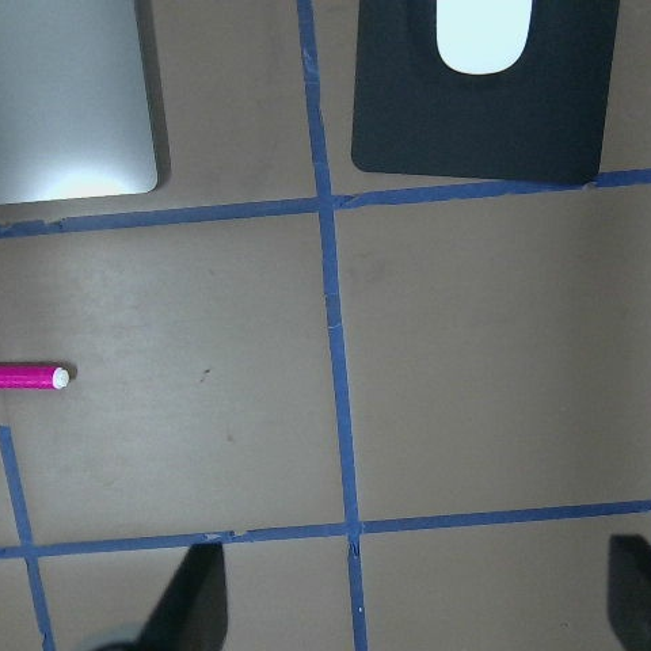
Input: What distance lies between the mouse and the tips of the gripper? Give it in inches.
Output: 13.3 inches
